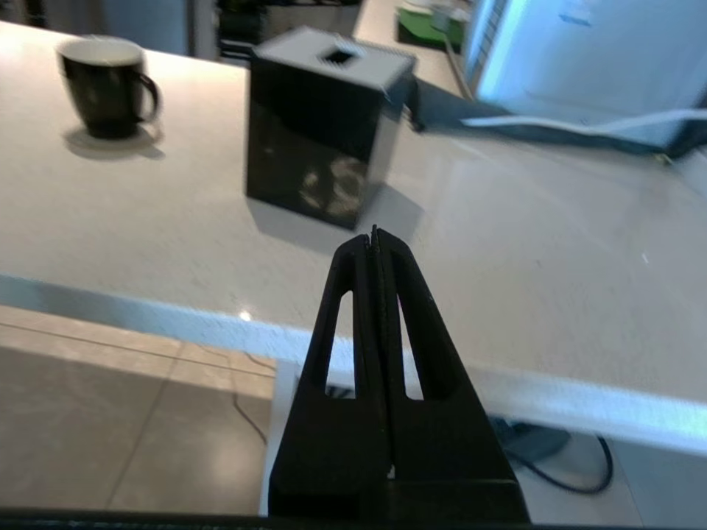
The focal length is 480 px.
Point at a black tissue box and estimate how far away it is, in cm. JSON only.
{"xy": [332, 82], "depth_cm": 38.7}
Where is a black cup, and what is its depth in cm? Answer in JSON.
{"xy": [103, 59], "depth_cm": 51.7}
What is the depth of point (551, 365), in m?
0.373
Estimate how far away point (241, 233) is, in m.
0.443
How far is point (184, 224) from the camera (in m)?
0.440
